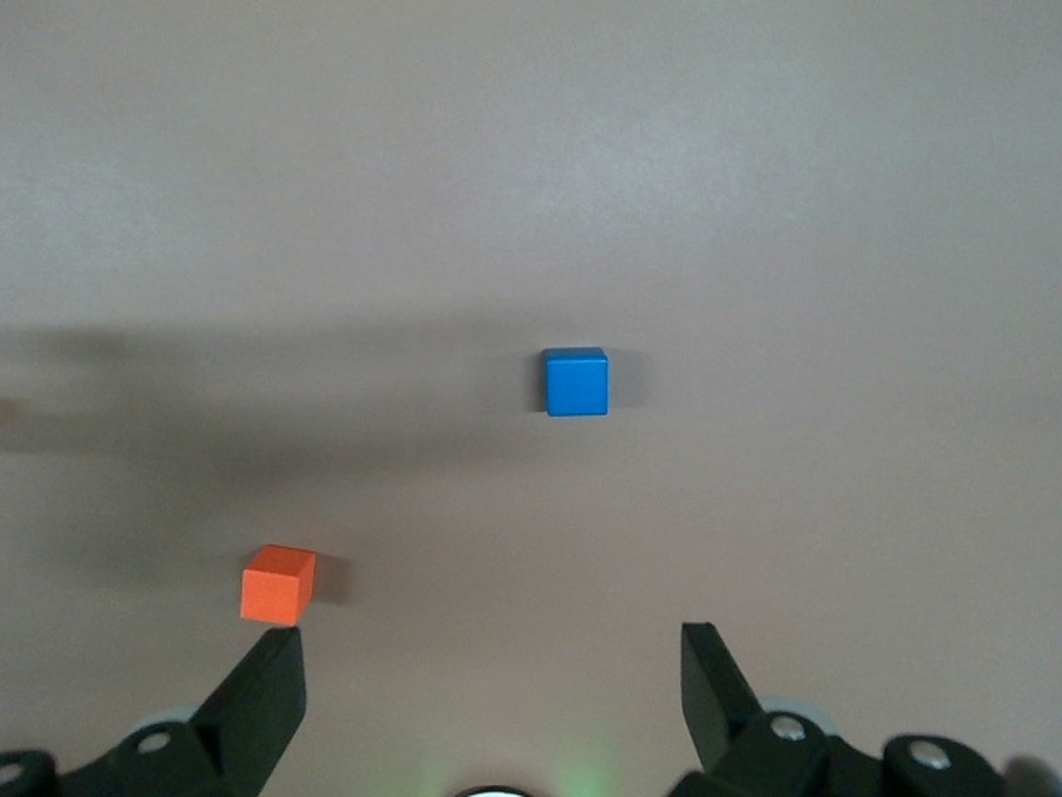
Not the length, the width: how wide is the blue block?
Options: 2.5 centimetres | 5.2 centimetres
5.2 centimetres
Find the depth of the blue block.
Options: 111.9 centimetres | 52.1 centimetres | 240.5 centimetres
52.1 centimetres
